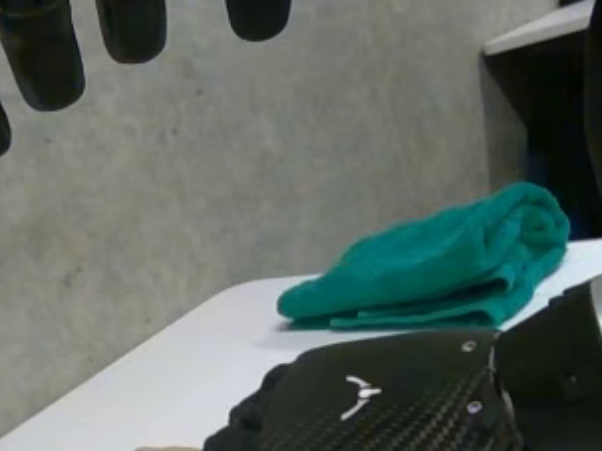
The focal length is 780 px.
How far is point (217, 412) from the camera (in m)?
0.64
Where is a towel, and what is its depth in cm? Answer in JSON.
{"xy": [465, 265], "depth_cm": 61.8}
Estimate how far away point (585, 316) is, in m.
0.26
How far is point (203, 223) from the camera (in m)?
1.00
